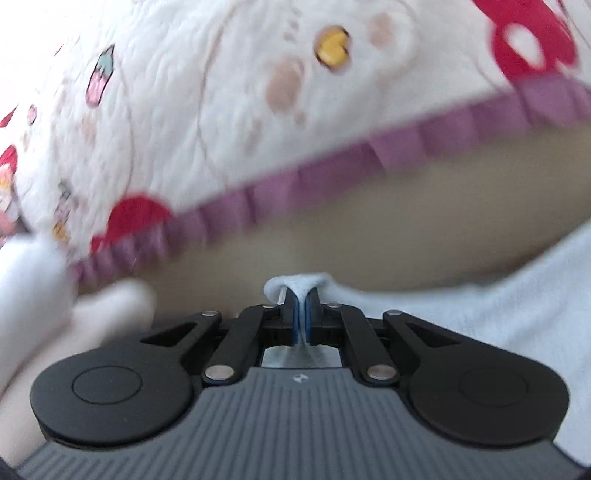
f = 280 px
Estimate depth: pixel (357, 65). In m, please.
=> about 0.208 meters
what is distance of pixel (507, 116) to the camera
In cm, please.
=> about 18.1 centimeters
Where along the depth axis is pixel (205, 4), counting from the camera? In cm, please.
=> about 20.1 centimeters
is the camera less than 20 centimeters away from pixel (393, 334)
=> yes
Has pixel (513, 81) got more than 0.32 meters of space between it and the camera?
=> no
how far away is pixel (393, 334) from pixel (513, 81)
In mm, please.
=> about 242 millimeters
